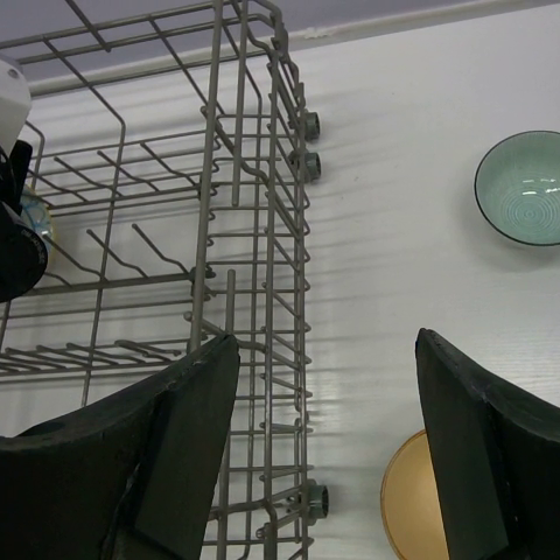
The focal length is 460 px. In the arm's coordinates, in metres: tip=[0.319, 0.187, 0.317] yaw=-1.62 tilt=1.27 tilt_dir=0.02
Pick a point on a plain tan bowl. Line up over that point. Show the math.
Plain tan bowl: pixel (412, 516)
Where the gripper would land: (402, 423)
Offset right in the image: about 0.007 m
Offset up in the image: about -0.073 m
Image right, in the arm's axes = (cos(yaw), sin(yaw)) = (cos(-1.62), sin(-1.62)) = (-0.049, -0.999)
Image up, in the arm's axes = (-sin(yaw), cos(yaw)) = (0.999, -0.049)
Move = offset right * image right + offset up * image up = 0.007 * (-0.049, -0.999) + (-0.073) * (0.999, -0.049) = (-0.073, -0.003) m
Goal = tip + move = (0.319, 0.187) + (-0.073, -0.003) = (0.246, 0.184) m
Distance to move = sqrt((-0.073)^2 + (-0.003)^2) = 0.073 m
Lined up before moving (within 0.02 m)? 0.073 >= 0.02, so no
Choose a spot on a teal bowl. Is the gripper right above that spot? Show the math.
Teal bowl: pixel (541, 181)
Where the gripper would land: (402, 423)
Offset right in the image: about 0.144 m
Offset up in the image: about 0.208 m
Image right, in the arm's axes = (cos(yaw), sin(yaw)) = (cos(-1.62), sin(-1.62)) = (-0.049, -0.999)
Image up, in the arm's axes = (-sin(yaw), cos(yaw)) = (0.999, -0.049)
Move = offset right * image right + offset up * image up = 0.144 * (-0.049, -0.999) + 0.208 * (0.999, -0.049) = (0.201, -0.154) m
Goal = tip + move = (0.319, 0.187) + (0.201, -0.154) = (0.520, 0.033) m
Distance to move = sqrt(0.201^2 + (-0.154)^2) = 0.253 m
Lined up (within 0.02 m)? 0.253 >= 0.02, so no
